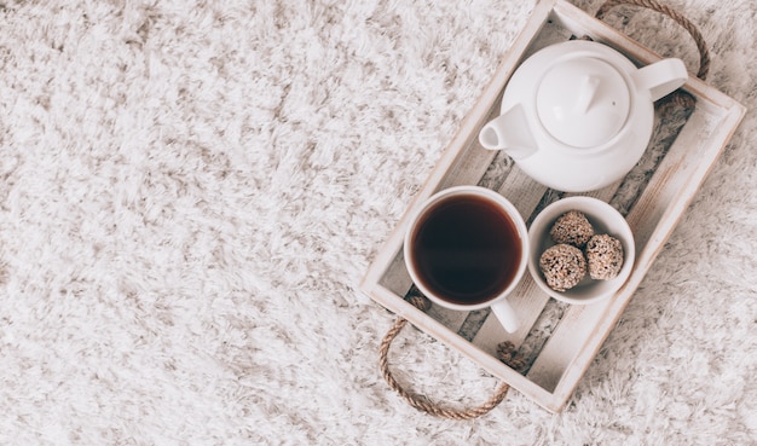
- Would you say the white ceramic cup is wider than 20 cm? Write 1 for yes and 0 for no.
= 0
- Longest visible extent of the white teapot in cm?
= 16.2
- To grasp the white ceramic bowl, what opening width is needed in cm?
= 8.8
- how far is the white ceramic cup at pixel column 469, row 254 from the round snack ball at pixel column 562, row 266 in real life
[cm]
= 7.5
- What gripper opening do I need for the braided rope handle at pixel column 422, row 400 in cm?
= 11.7
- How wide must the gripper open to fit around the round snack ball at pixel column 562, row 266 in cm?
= 3.8
